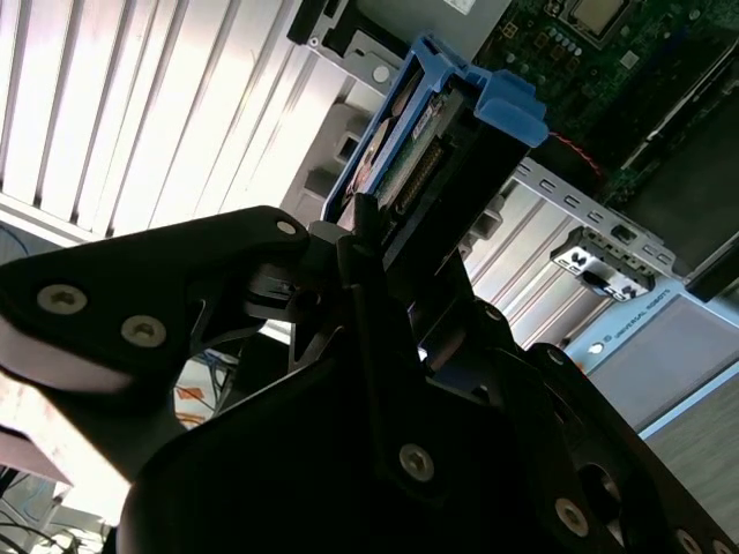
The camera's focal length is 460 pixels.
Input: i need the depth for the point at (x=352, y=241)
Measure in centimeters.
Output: 11.8 cm
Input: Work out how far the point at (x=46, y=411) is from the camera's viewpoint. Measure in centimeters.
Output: 6.8 cm
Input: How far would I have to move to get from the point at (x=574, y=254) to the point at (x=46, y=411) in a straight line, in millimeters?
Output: 378 mm
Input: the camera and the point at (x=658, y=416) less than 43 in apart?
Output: Yes
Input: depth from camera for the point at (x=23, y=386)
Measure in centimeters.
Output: 6.8 cm
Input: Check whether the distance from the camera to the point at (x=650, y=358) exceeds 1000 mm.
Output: No
